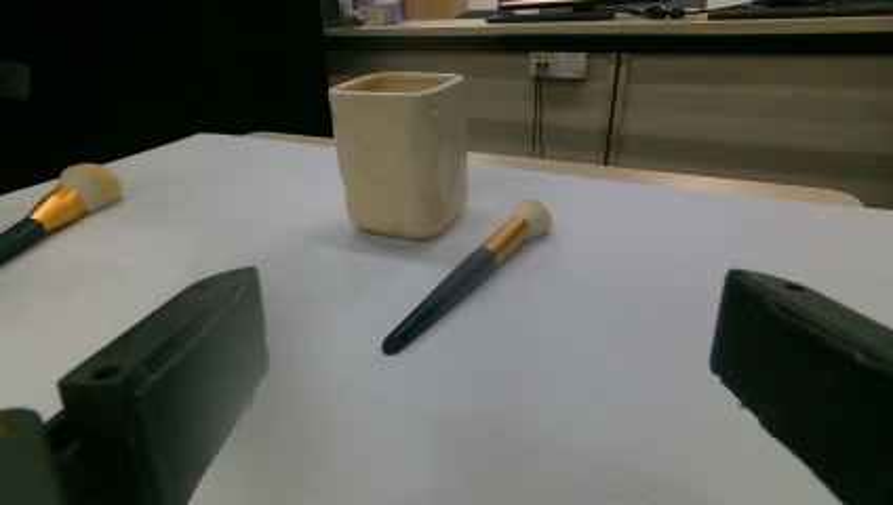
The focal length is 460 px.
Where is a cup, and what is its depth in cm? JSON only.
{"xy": [399, 110], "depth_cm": 29.3}
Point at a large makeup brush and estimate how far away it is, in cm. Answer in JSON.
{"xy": [529, 226], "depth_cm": 32.8}
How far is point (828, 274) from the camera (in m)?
0.28
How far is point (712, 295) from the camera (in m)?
0.27
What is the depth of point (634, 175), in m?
0.51
